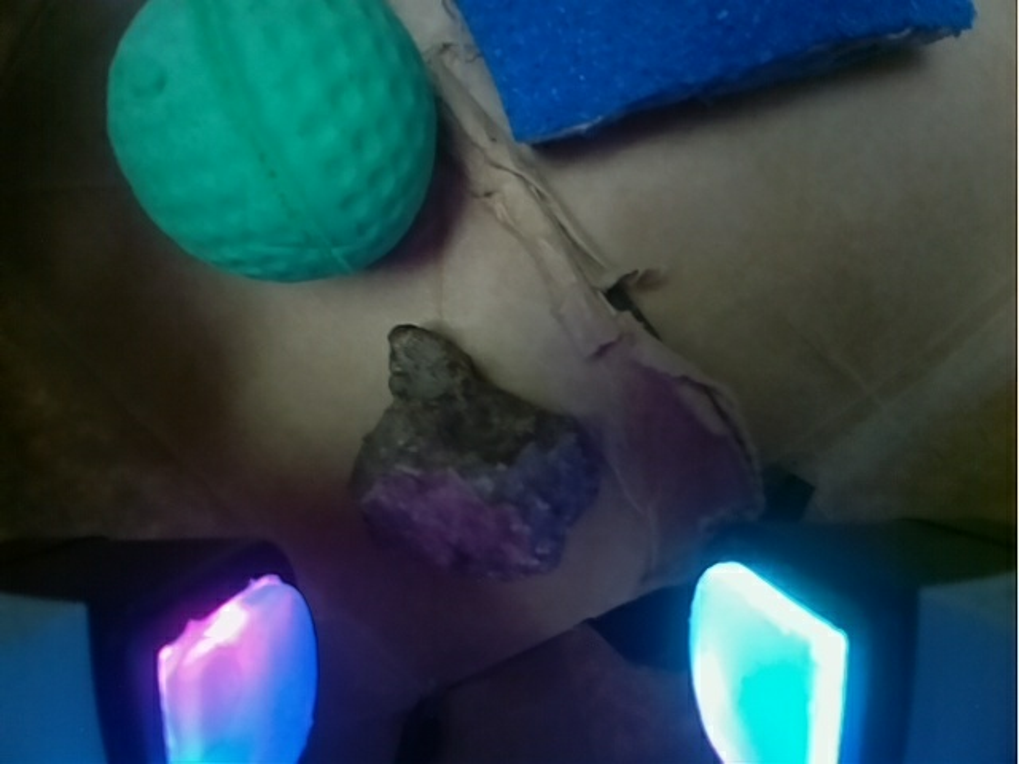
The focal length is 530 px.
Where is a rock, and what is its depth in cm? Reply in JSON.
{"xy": [475, 471], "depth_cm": 6.8}
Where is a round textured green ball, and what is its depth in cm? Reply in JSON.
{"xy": [273, 134], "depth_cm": 5.2}
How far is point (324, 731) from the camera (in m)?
0.120
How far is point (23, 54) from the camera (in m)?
0.085
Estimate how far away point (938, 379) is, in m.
0.090
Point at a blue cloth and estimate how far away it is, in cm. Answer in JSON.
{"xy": [701, 48], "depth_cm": 6.2}
